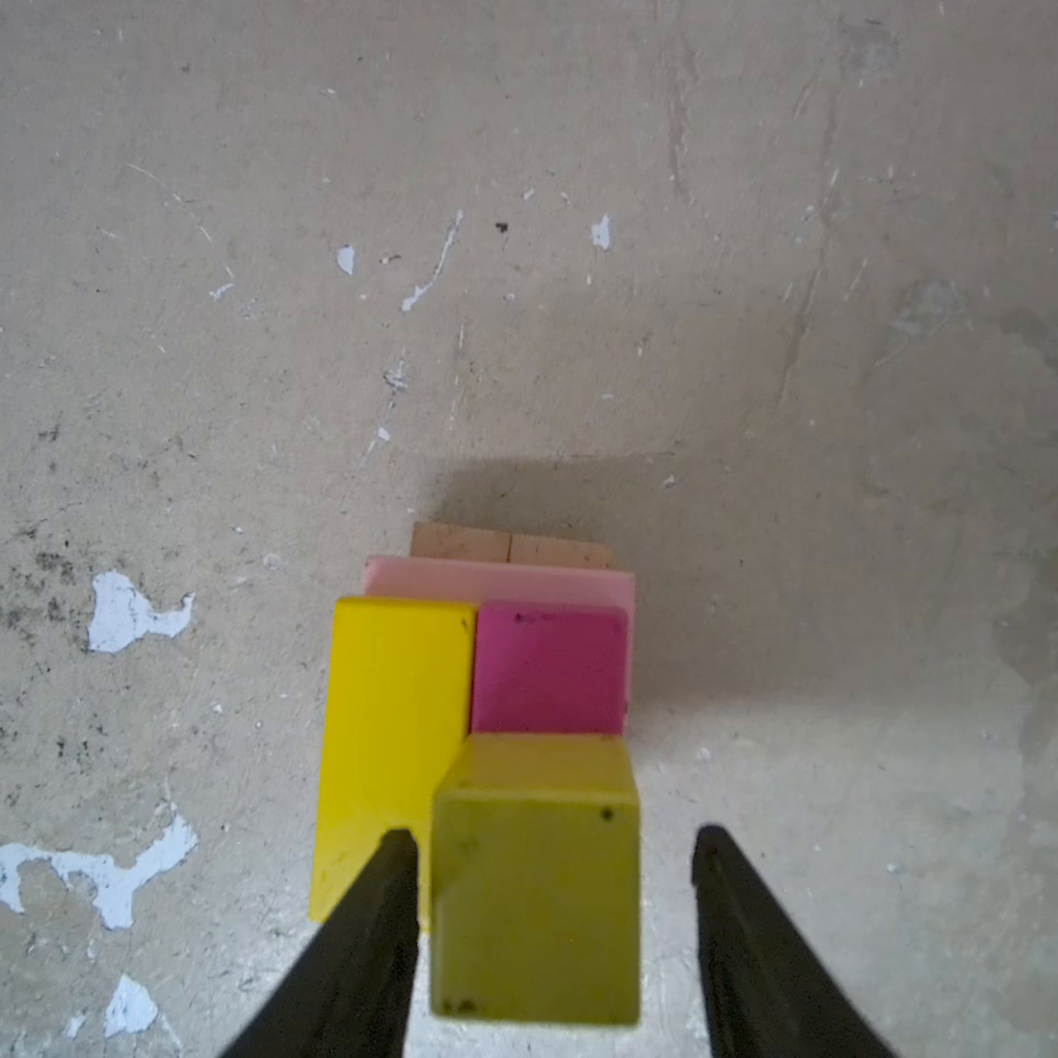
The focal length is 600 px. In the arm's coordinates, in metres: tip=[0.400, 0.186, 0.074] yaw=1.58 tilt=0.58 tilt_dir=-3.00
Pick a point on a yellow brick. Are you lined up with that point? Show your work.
Yellow brick: at (538, 806)
Where the gripper would land: (544, 865)
Gap right in the image ≈ 0.000 m
Gap up in the image ≈ 0.012 m
Image right, in the arm's axes = (cos(yaw), sin(yaw)) = (cos(1.58), sin(1.58)) = (-0.009, 1.000)
Image up, in the arm's axes = (-sin(yaw), cos(yaw)) = (-1.000, -0.009)
Move = gap right × image right + gap up × image up = 0.000 × (-0.009, 1.000) + 0.012 × (-1.000, -0.009) = (-0.012, 0.000) m
Target = tip + move = (0.400, 0.186) + (-0.012, 0.000) = (0.388, 0.186) m
Distance to move = √((-0.012)² + 0.000²) = 0.012 m
Lined up (within 0.02 m)? 0.012 < 0.02, so yes
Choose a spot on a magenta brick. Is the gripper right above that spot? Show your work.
Magenta brick: at (549, 685)
Where the gripper would land: (544, 865)
Gap right in the image ≈ -0.001 m
Gap up in the image ≈ 0.023 m
Image right, in the arm's axes = (cos(yaw), sin(yaw)) = (cos(1.58), sin(1.58)) = (-0.009, 1.000)
Image up, in the arm's axes = (-sin(yaw), cos(yaw)) = (-1.000, -0.009)
Move = gap right × image right + gap up × image up = -0.001 × (-0.009, 1.000) + 0.023 × (-1.000, -0.009) = (-0.023, -0.001) m
Target = tip + move = (0.400, 0.186) + (-0.023, -0.001) = (0.377, 0.185) m
Distance to move = √((-0.023)² + (-0.001)²) = 0.023 m
Lined up (within 0.02 m)? 0.023 ≥ 0.02, so no
